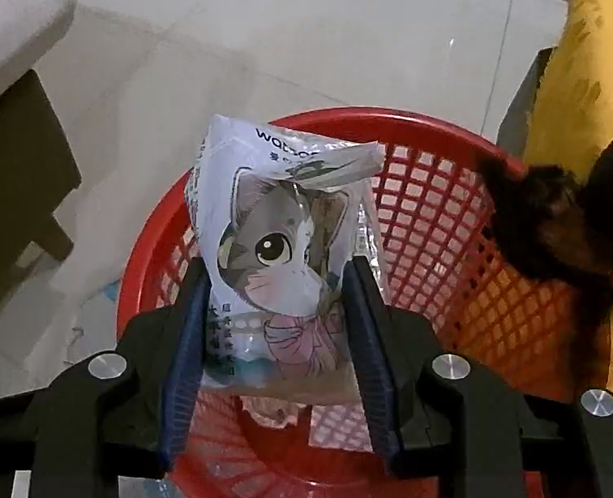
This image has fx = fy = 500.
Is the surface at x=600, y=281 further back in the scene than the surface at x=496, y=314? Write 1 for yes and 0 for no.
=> 0
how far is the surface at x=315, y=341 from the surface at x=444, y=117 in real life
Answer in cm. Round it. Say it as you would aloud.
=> seventy-five centimetres
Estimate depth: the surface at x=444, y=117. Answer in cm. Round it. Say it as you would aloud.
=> seventy-nine centimetres
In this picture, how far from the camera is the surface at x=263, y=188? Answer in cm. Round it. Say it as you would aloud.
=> eleven centimetres
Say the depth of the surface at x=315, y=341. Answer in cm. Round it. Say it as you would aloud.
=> eleven centimetres
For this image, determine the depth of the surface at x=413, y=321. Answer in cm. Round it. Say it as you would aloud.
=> ten centimetres
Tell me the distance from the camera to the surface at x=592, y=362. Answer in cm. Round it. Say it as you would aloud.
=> nineteen centimetres
